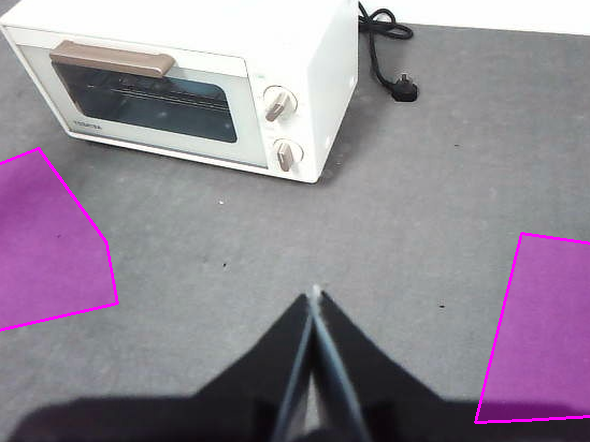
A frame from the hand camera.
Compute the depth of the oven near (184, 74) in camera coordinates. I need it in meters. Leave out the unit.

0.515

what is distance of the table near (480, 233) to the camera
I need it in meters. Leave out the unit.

0.559

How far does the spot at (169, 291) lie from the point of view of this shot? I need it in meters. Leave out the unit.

0.551

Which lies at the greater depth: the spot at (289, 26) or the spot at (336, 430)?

spot at (289, 26)

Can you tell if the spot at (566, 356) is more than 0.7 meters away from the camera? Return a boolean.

False

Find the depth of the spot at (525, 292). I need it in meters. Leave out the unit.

0.511

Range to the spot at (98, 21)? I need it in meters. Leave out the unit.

0.522

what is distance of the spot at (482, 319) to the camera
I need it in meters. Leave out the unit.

0.498

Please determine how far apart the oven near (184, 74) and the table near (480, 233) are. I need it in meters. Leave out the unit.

0.377

